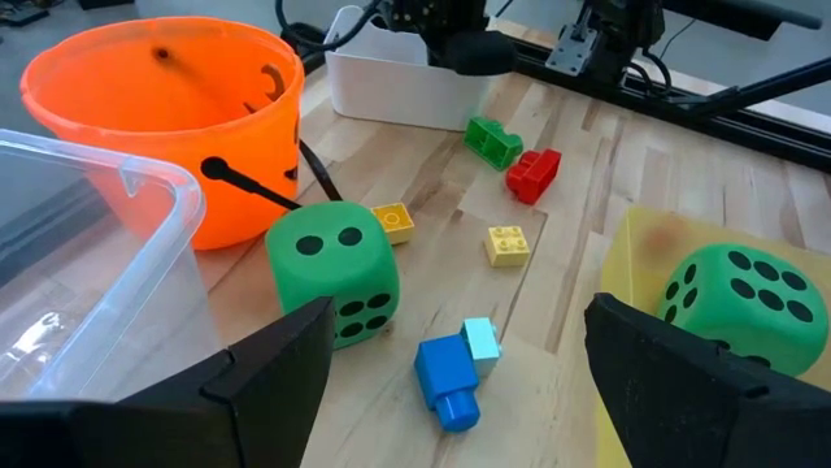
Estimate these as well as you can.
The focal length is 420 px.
Can the hand, opened 20 millimetres, get around the blue brick at (x=446, y=369)?
a) Yes
b) No
b
What depth would a depth sensor at the camera report for the green die at (x=327, y=245)?
a) 1064 millimetres
b) 278 millimetres
c) 142 millimetres
d) 544 millimetres
b
Depth reading at the blue brick at (x=446, y=369)?
a) 423 millimetres
b) 188 millimetres
c) 282 millimetres
d) 634 millimetres
c
How long is the blue brick at (x=446, y=369) please?
a) 84 millimetres
b) 60 millimetres
b
